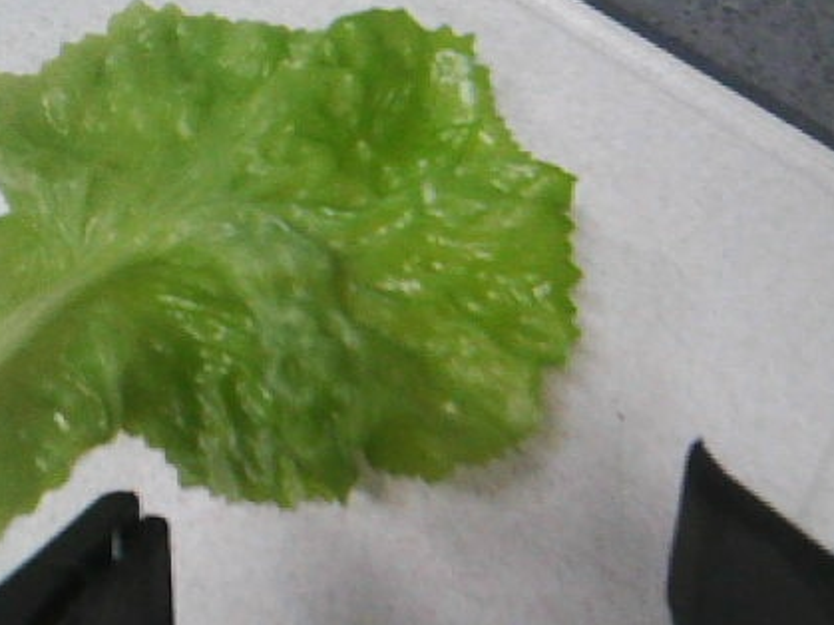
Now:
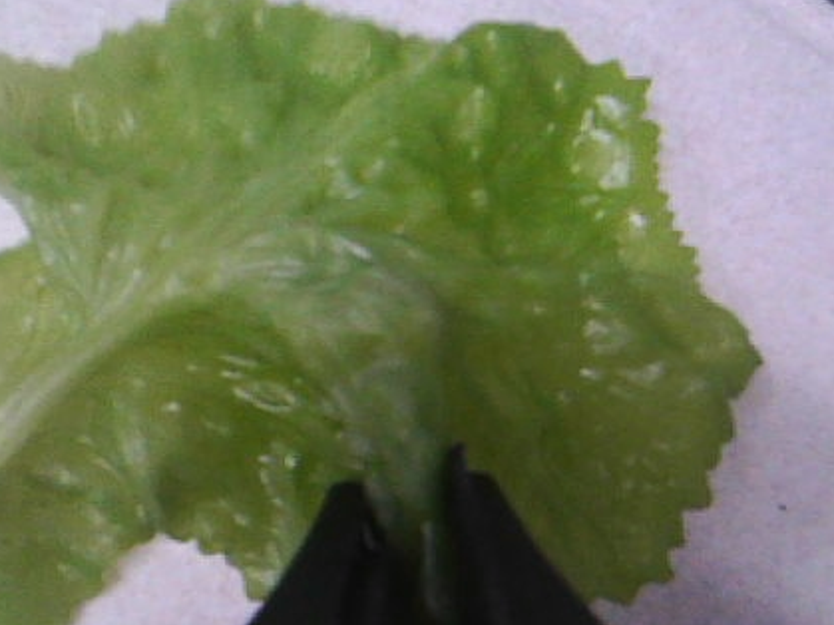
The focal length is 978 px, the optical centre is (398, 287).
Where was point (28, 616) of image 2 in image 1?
[22, 505]
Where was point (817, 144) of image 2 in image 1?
[638, 129]
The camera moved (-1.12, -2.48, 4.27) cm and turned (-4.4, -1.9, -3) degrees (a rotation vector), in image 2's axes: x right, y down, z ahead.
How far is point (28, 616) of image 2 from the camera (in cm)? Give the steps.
Match in image 1: (22, 505)
Lens distortion: small
With the camera's turn undone = (22, 505) rotated by (4.4, 1.9, 3) degrees = (55, 407)
Disparity in y = 407 - 616 = -209 px
Pixels from centre = 407 - 287 = 120 px
Depth = (focal length × move down - pixels from centre × move ahead) / disparity = (978 × (-2.48) - 120 × 4.27) / (-209) = (-2425.44 - 512.4) / (-209) = -2937.84 / (-209) = 14.1 cm
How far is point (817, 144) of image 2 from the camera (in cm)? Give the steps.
Match in image 1: (638, 129)
Lens distortion: small
With the camera's turn undone = (638, 129) rotated by (4.4, 1.9, 3) degrees = (687, 63)
Disparity in x = 687 - 817 = -130 px
Pixels from centre = 687 - 398 = 289 px
Depth = (focal length × move right - pixels from centre × move ahead) / disparity = (978 × (-1.12) - 289 × 4.27) / (-130) = (-1095.36 - 1234.03) / (-130) = -2329.39 / (-130) = 17.9 cm
